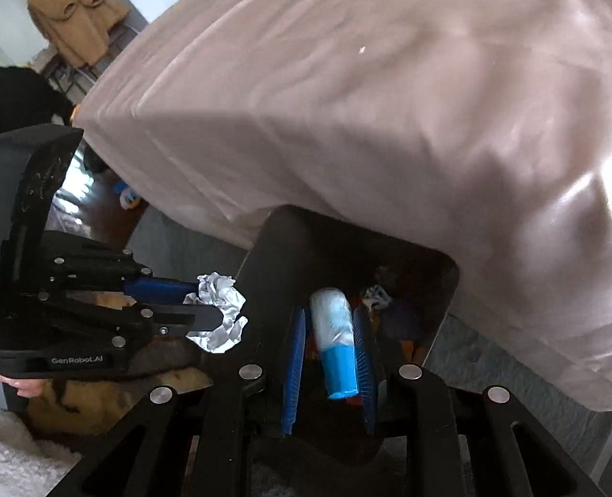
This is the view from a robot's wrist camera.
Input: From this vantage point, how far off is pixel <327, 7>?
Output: 16.1 cm.
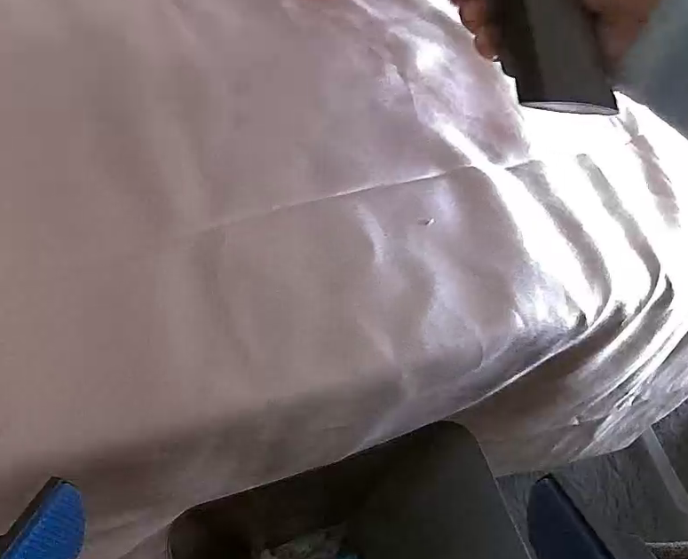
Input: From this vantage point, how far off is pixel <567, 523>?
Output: 8.6 cm.
